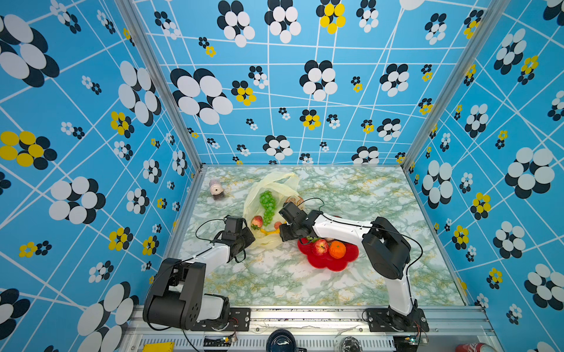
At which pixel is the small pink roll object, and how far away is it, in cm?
(216, 187), 102.2 cm
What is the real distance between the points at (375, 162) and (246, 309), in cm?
99.5
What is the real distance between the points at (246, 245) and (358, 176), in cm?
70.4
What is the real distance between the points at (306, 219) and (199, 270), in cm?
34.8
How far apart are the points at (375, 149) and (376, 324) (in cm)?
82.6
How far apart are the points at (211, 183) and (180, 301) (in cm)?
68.6
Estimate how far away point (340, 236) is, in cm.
60.4
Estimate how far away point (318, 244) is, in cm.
86.2
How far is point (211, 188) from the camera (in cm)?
101.5
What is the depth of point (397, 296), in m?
0.60
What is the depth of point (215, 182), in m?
1.04
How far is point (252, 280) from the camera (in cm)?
84.1
